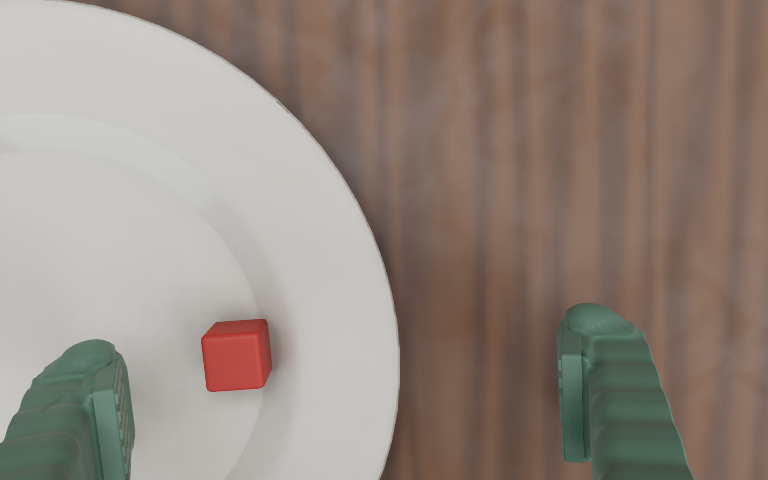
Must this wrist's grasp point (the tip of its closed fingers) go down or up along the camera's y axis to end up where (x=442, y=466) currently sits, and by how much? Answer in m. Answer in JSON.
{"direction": "down", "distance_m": 0.044}

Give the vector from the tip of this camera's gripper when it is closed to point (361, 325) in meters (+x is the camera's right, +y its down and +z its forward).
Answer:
(0.005, -0.016, 0.015)

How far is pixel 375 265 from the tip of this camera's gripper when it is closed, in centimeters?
4.0

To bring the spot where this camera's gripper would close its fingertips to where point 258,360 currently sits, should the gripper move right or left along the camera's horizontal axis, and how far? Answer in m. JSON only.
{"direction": "left", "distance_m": 0.031}

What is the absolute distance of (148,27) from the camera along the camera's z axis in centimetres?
22.7

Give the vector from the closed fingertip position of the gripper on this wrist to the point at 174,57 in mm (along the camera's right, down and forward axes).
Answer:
(-59, -109, 0)

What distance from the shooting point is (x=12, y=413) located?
0.260m

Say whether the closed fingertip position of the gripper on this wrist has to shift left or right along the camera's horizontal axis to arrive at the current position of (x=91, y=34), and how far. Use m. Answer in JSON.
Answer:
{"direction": "left", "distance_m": 0.086}

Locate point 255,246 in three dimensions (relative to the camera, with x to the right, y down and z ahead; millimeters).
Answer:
(-46, 2, 243)

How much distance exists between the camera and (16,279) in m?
0.252

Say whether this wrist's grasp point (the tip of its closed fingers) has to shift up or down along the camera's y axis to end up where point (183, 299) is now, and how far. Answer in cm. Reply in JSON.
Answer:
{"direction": "up", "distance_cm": 2.4}

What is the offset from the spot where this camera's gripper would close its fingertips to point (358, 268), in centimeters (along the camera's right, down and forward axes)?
(0.4, -3.7, 1.2)

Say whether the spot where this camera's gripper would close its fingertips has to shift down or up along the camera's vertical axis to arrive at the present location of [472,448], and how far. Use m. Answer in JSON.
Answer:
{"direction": "down", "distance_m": 0.037}

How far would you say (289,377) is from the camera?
0.251m

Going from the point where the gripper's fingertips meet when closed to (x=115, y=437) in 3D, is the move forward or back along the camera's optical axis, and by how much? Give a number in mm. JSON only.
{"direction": "back", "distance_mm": 42}

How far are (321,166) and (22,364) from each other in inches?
5.49

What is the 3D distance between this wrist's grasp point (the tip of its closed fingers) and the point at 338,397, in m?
0.023

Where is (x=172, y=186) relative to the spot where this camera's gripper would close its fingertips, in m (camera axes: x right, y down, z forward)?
(-0.065, -0.066, 0.017)

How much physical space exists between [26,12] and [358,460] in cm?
19.5

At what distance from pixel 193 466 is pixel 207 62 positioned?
0.154 metres
